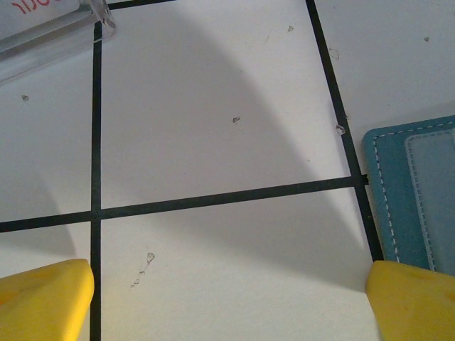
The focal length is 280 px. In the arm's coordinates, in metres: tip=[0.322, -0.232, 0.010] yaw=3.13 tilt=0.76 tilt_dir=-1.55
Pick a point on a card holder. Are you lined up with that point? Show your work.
Card holder: pixel (412, 192)
Going straight down, the gripper lands at: (230, 273)
Error right in the image ≈ 0.063 m
Error up in the image ≈ 0.027 m
Image right, in the arm's axes = (cos(yaw), sin(yaw)) = (cos(3.13), sin(3.13)) = (-1.000, 0.012)
Image up, in the arm's axes = (-sin(yaw), cos(yaw)) = (-0.012, -1.000)
Move = error right · image right + error up · image up = 0.063 · (-1.000, 0.012) + 0.027 · (-0.012, -1.000) = (-0.063, -0.026) m
Target = tip + move = (0.322, -0.232) + (-0.063, -0.026) = (0.259, -0.258) m
Length of the move = √((-0.063)² + (-0.026)²) = 0.068 m
Lined up (within 0.02 m)? 0.068 ≥ 0.02, so no
